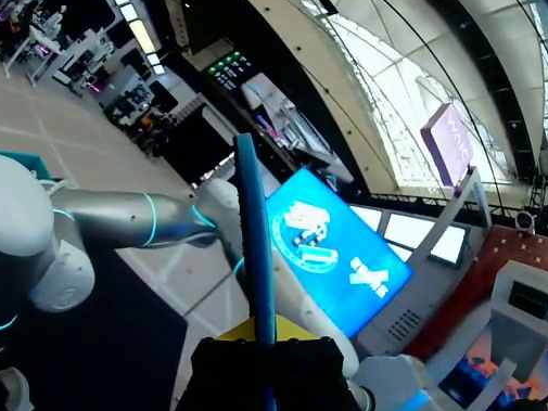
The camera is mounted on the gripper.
sensor-to-point (409, 85) distance:
4.2 m
point (348, 73) camera distance:
5.8 m
point (156, 284) distance to camera:
2.3 m
farthest of point (392, 174) and point (423, 332):
point (392, 174)
point (313, 42) / point (409, 85) distance:
2.9 m
point (77, 182) camera range:
2.1 m
point (313, 42) depth:
5.3 m
